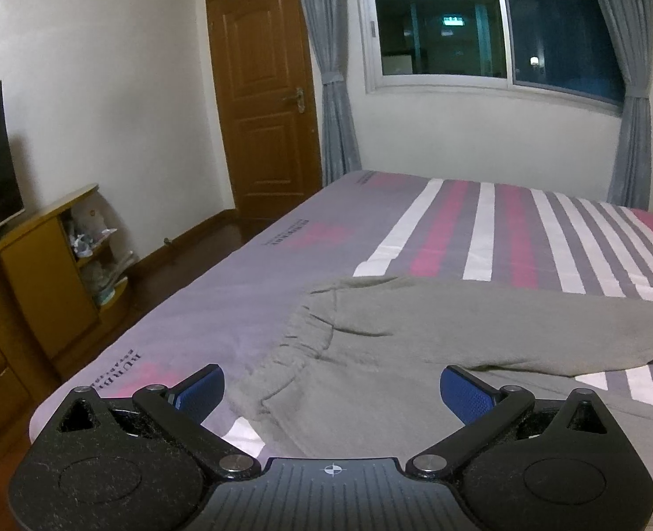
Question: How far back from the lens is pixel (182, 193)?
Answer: 2254 mm

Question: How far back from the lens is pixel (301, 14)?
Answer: 1693 mm

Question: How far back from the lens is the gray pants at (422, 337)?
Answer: 458 mm

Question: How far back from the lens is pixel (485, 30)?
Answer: 1414 mm

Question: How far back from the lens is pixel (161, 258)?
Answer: 2103 mm

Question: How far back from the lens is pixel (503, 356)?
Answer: 385 mm

